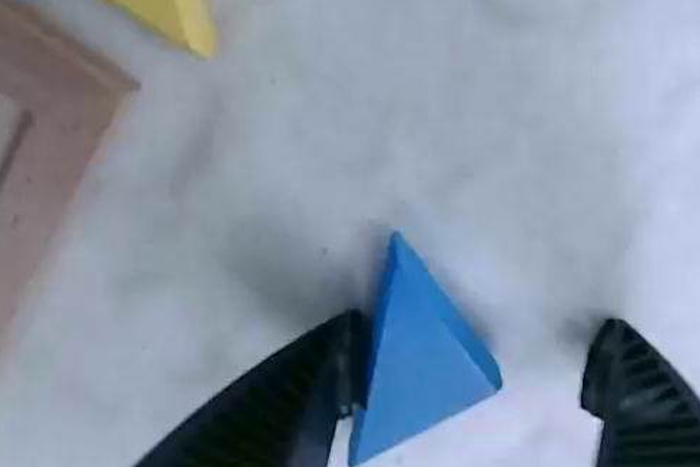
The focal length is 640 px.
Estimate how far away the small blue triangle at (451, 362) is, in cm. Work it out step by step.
Actual size ≈ 2.4 cm
Endpoints: (370, 348), (500, 371)
Size in the image = sqrt((500 - 370)^2 + (371 - 348)^2) = 132 px
Distance from the camera = focal length * actual size / size in the image = 640 * 2.4 / 132 = 11.6 cm
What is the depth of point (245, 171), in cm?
10.6
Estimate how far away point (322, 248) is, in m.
0.112
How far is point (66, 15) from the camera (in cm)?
9.6
